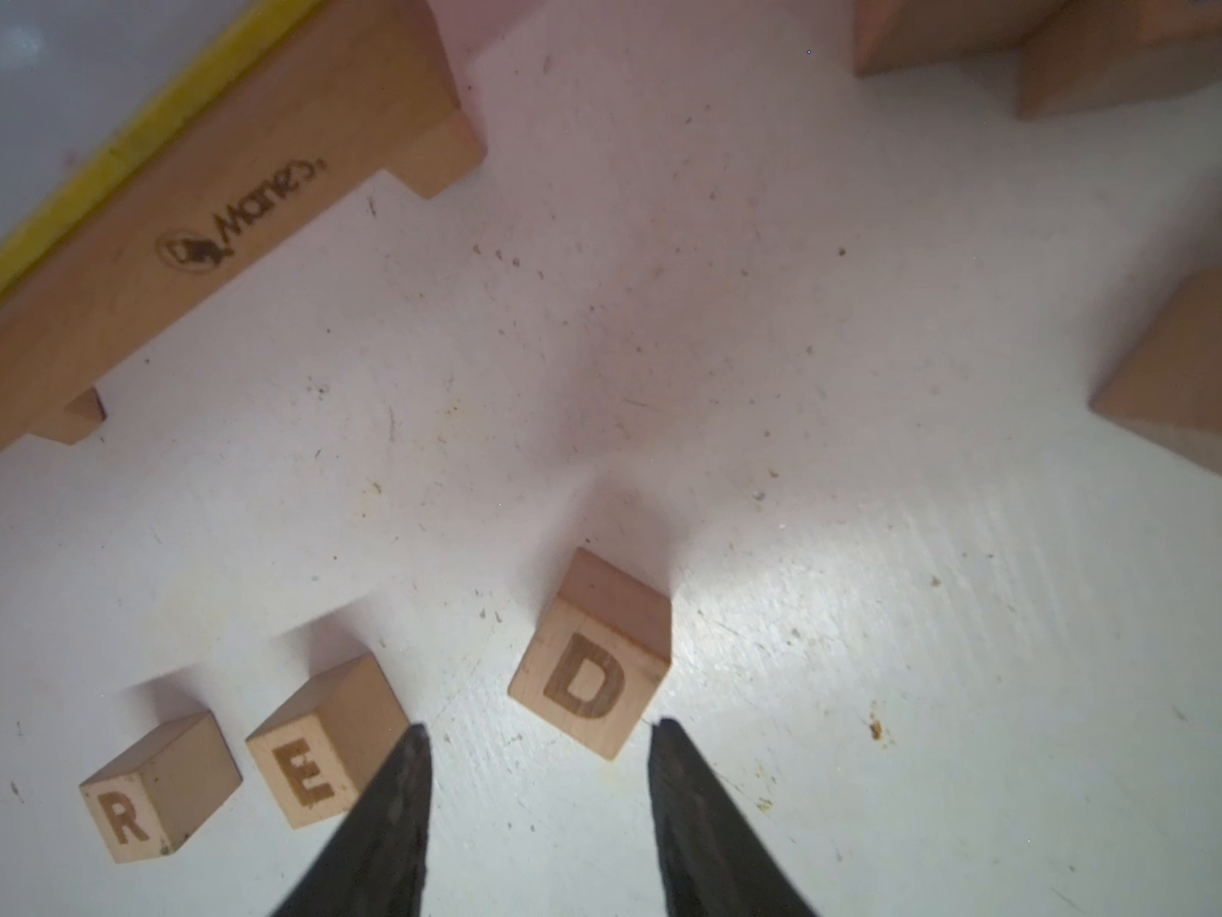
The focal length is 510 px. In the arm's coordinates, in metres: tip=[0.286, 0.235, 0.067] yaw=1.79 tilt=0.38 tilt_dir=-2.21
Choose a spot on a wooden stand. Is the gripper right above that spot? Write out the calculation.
Wooden stand: at (156, 262)
Going straight down, the gripper lands at: (584, 663)
Offset right in the image ≈ -0.082 m
Offset up in the image ≈ 0.084 m
Image right, in the arm's axes = (cos(yaw), sin(yaw)) = (cos(1.79), sin(1.79)) = (-0.217, 0.976)
Image up, in the arm's axes = (-sin(yaw), cos(yaw)) = (-0.976, -0.217)
Move = offset right × image right + offset up × image up = -0.082 × (-0.217, 0.976) + 0.084 × (-0.976, -0.217) = (-0.064, -0.098) m
Goal = tip + move = (0.286, 0.235) + (-0.064, -0.098) = (0.222, 0.137) m
Length of the move = √((-0.064)² + (-0.098)²) = 0.117 m
Lined up (within 0.02 m)? 0.117 ≥ 0.02, so no
